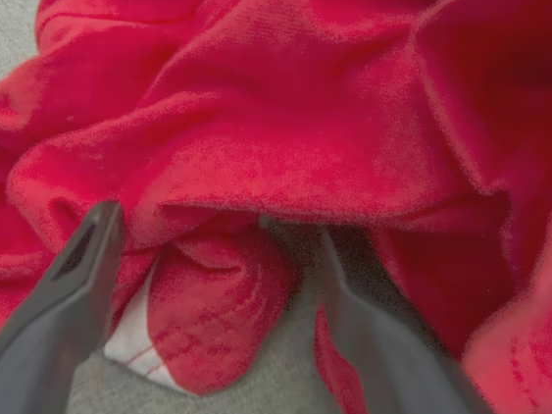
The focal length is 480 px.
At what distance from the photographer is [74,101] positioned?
0.104 metres

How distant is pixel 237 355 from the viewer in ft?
0.370

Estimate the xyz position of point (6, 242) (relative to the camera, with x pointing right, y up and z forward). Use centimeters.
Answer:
(-6.9, -0.9, 11.3)

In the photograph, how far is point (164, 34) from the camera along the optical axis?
0.347 ft

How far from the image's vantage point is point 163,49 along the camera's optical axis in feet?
0.352

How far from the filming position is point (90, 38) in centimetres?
10.3

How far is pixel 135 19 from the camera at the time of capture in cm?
11.0

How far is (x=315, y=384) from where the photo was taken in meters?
0.116

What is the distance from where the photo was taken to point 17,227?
0.115m

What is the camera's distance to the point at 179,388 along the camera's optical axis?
10.9 centimetres
